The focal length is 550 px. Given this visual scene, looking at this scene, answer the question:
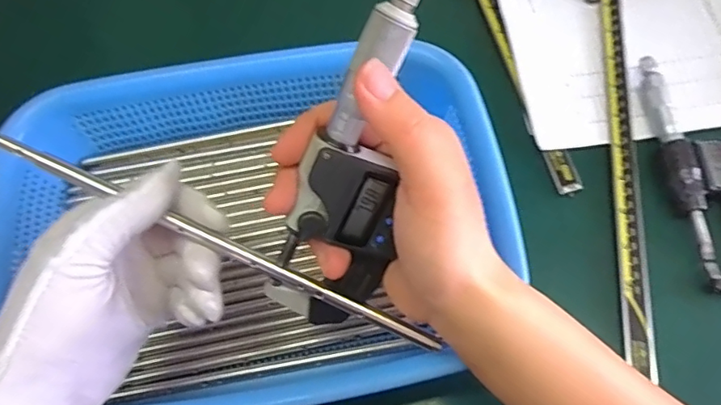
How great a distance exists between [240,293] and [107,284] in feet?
0.397

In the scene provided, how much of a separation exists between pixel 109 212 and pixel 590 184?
0.305m

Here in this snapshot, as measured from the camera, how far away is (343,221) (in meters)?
0.236

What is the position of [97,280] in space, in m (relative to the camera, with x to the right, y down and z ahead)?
(-0.105, 0.031, 0.223)

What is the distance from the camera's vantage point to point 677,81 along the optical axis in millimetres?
407

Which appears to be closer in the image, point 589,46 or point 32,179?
point 32,179

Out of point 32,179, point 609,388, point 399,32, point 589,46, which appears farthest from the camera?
point 589,46

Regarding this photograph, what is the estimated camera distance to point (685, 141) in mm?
374

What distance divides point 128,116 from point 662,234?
367 mm

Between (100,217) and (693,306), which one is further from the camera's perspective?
(693,306)

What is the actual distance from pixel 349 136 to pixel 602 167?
237mm

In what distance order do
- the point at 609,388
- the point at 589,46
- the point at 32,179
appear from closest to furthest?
the point at 609,388 < the point at 32,179 < the point at 589,46

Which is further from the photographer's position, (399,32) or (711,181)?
(711,181)

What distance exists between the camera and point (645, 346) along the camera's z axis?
33.1 cm

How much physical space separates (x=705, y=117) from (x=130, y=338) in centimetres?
40.2

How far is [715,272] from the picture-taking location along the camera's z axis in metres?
0.343

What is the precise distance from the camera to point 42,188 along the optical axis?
340 mm

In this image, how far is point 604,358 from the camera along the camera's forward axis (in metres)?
0.233

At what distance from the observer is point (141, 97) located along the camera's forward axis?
35.2 cm

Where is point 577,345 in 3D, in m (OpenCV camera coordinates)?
(0.094, 0.062, 0.233)

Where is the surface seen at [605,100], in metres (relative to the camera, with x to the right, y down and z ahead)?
(0.180, -0.074, 0.404)

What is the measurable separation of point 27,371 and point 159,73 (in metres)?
0.196

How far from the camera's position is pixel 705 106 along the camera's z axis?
0.398m
